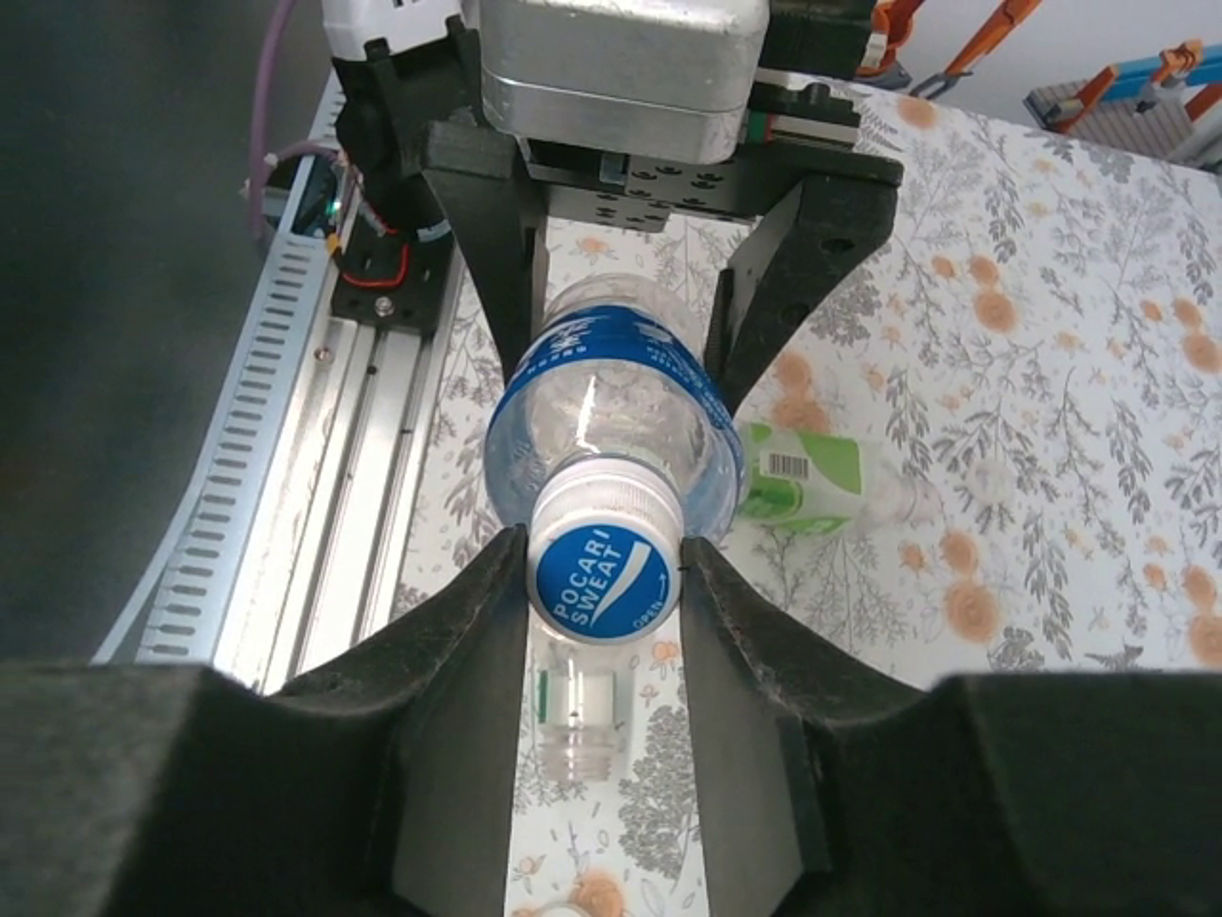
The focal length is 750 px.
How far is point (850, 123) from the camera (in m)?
0.17
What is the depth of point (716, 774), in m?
0.10
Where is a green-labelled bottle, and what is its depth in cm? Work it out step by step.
Pixel: (818, 478)
Edge pixels: (828, 534), (845, 440)
Size in the image = sqrt((845 - 828)^2 + (534 - 440)^2) = 96 px
True size: about 6.2 cm
Depth = focal length * true size / size in the image = 750 * 6.2 / 96 = 48.4 cm
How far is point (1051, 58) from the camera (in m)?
0.73
